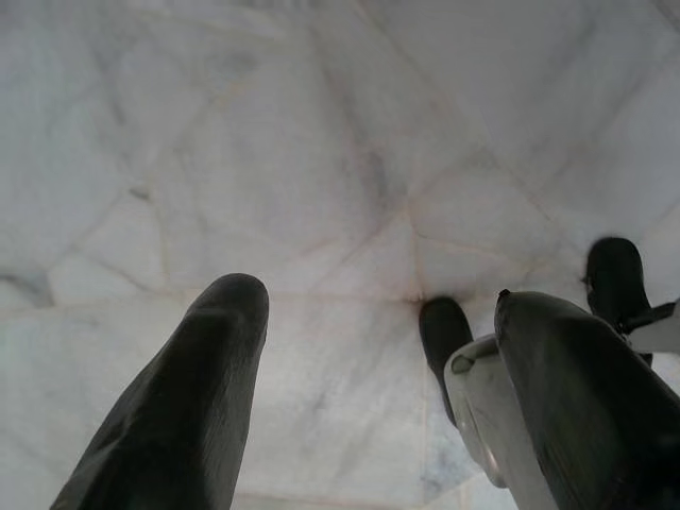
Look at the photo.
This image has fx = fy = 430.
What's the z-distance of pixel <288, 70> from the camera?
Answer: 64.4 centimetres.
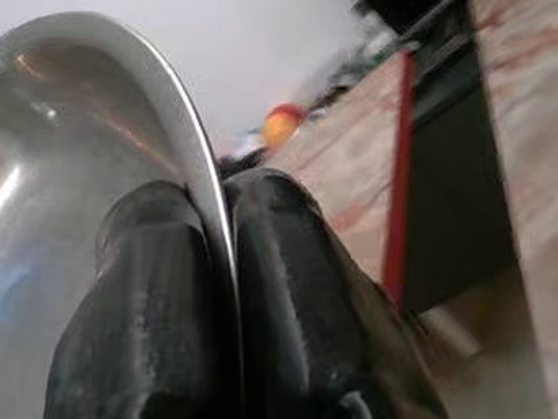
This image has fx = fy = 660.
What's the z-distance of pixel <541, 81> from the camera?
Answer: 54.1 centimetres.
